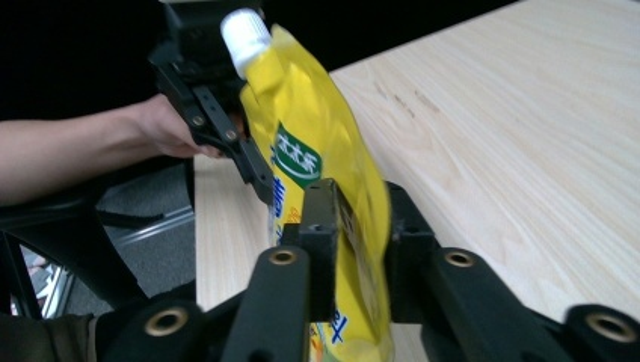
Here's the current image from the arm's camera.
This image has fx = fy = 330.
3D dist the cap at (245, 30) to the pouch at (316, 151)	7.7cm
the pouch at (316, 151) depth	11.5cm
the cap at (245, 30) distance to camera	15.1cm
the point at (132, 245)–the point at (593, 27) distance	149.9cm
